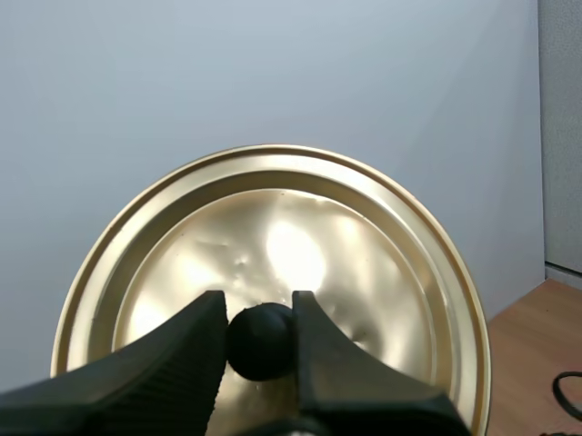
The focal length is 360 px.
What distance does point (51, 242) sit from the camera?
352mm

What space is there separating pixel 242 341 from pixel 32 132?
327 mm

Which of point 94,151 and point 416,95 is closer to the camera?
point 94,151

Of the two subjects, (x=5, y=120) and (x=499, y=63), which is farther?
(x=499, y=63)

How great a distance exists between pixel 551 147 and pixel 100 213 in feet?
2.46

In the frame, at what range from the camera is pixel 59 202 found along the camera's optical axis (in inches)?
13.63

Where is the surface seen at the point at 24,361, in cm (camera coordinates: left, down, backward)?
(28.7, 15.1, -36.7)

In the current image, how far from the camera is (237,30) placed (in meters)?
0.38

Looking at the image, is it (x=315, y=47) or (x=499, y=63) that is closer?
(x=315, y=47)

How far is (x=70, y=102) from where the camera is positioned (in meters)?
0.33

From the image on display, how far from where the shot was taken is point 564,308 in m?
0.69

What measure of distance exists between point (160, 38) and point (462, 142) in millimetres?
459

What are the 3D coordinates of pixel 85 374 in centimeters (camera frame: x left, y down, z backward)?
(4.1, 3.0, -6.7)

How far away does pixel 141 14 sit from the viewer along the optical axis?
0.34 metres

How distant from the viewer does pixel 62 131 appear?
0.33 metres

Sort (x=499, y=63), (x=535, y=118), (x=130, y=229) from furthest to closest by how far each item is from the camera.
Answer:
(x=535, y=118) > (x=499, y=63) > (x=130, y=229)

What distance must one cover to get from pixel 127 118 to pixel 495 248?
0.65m

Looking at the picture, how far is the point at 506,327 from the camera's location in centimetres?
68.0

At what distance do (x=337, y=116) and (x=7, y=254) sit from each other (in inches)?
15.35

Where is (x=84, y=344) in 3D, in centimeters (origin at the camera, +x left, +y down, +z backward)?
(9.0, 5.4, -14.8)

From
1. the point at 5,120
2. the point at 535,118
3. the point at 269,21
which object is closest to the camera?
the point at 5,120

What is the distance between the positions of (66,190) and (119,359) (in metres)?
0.34

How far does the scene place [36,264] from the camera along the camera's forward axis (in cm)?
35.1
